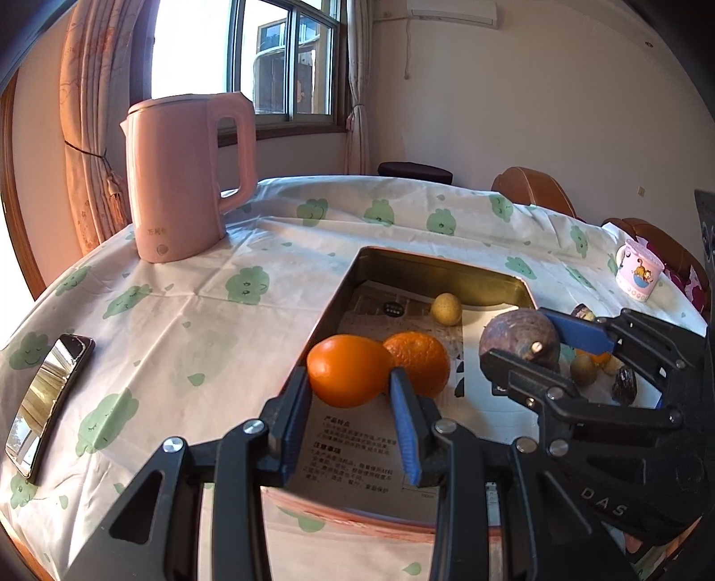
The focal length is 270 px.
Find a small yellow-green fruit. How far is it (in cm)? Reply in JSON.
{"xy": [447, 308], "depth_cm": 20.6}
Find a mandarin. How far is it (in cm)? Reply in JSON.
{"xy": [422, 359], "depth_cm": 14.5}
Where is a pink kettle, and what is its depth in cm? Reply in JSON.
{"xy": [186, 176], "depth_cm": 26.0}
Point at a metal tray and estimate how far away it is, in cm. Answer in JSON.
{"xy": [440, 263], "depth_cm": 22.0}
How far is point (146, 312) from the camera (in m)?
0.213
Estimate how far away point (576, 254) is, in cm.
35.0
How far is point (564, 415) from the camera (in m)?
0.071
